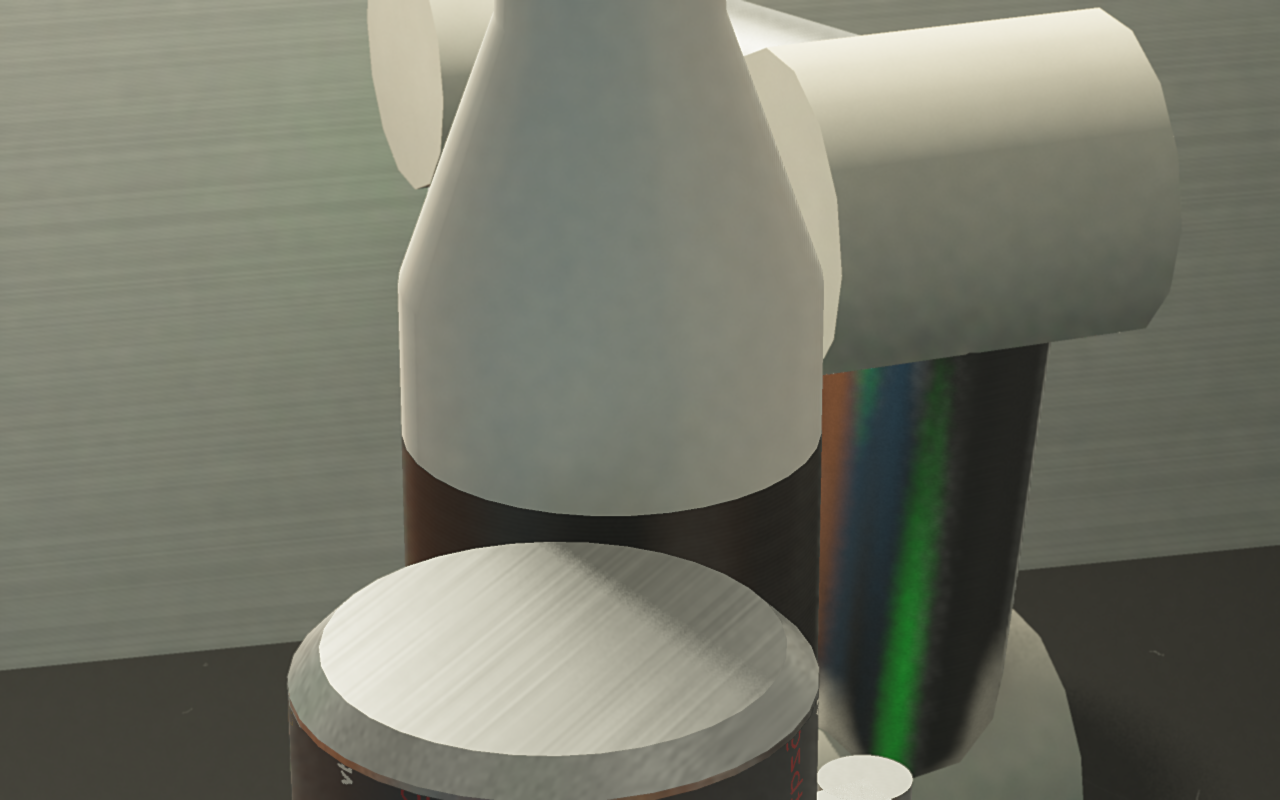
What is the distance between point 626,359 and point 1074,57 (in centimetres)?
67.4

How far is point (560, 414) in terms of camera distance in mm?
544

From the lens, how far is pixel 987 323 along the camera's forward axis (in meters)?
1.190

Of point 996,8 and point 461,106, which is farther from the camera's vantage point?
point 996,8

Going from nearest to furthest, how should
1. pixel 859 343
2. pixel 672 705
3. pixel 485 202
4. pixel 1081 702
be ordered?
pixel 672 705 → pixel 485 202 → pixel 859 343 → pixel 1081 702

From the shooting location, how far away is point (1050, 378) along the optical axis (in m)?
1.862

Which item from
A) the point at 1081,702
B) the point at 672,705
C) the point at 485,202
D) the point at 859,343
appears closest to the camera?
the point at 672,705

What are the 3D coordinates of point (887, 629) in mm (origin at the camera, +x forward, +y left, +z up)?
(1264, -78, -72)

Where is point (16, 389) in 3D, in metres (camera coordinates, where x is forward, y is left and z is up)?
(1.755, 0.272, 0.005)

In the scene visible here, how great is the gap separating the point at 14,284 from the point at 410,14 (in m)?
0.295

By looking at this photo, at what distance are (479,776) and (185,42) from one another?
1264 millimetres

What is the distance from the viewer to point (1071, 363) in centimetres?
186.1

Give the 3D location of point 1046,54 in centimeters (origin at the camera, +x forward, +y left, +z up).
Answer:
(119.3, -12.0, 10.2)

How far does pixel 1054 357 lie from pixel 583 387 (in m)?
1.331

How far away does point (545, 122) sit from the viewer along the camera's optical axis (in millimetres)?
540

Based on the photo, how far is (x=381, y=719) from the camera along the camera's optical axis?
1.577ft

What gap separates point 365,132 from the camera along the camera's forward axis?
174.2 centimetres

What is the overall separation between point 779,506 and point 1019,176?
62.2cm

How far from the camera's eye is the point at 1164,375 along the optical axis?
1.874 metres

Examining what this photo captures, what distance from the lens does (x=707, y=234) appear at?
1.779 ft

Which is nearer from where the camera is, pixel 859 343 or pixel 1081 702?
pixel 859 343

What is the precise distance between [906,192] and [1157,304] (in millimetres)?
99

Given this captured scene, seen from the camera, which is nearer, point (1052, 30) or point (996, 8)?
point (1052, 30)
